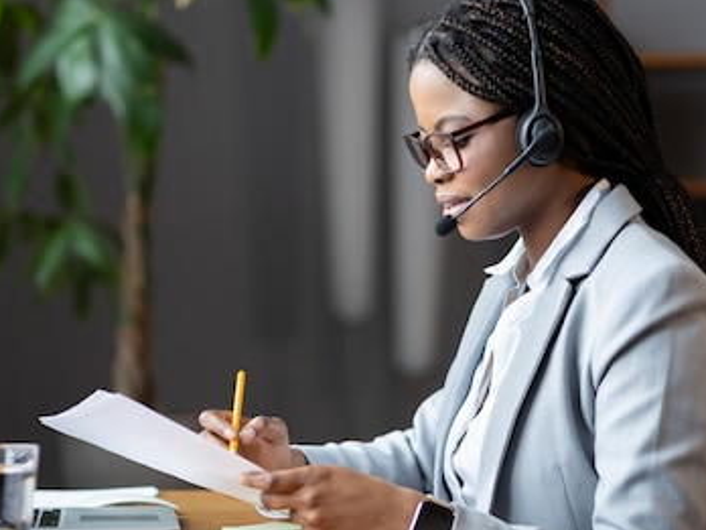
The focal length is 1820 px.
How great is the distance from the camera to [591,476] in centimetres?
181

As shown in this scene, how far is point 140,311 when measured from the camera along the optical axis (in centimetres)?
427

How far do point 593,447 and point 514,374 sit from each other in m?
0.11

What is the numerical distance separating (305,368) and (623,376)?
11.2ft

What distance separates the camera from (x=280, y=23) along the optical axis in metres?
5.01

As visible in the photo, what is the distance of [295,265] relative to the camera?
5.06m

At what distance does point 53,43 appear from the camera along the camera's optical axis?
12.5ft

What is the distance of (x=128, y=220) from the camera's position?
14.1 feet

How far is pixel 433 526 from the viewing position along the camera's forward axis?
5.53ft

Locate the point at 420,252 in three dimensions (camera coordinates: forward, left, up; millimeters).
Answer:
(5005, -186, 34)

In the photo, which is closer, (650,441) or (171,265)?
(650,441)

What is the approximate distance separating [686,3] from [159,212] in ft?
5.23

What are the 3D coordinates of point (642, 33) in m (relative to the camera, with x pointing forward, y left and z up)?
(5.11, -0.81, 0.65)

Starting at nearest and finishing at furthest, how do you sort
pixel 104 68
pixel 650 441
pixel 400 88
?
pixel 650 441
pixel 104 68
pixel 400 88

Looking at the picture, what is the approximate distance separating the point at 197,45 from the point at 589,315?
3.34 m

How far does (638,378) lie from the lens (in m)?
1.71

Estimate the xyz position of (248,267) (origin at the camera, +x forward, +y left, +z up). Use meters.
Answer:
(5.07, 0.29, -0.01)

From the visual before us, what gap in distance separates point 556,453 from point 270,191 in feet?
10.8

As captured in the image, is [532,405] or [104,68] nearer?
[532,405]

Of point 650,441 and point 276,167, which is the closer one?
point 650,441

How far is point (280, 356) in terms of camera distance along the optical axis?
5086 mm

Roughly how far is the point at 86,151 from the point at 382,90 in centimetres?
84

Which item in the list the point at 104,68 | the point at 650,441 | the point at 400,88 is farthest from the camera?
the point at 400,88
